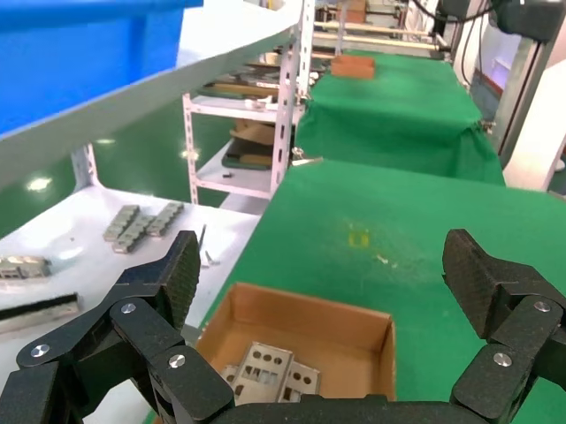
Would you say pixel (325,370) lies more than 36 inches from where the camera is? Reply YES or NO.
NO
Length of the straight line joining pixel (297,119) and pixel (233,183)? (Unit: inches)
Pixel (233,183) lies at a distance from pixel (297,119) of about 15.5 inches.
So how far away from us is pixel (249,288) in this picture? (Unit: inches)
Pixel (249,288) has a depth from the camera of 16.9 inches.
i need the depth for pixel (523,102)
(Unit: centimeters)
Pixel (523,102) appears at a camera distance of 158.3 centimeters.
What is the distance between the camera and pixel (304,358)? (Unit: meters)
The estimated depth of pixel (304,358) from the camera is 0.416 meters.
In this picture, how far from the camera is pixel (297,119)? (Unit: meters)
Pixel (297,119) lies at roughly 1.404 meters from the camera.
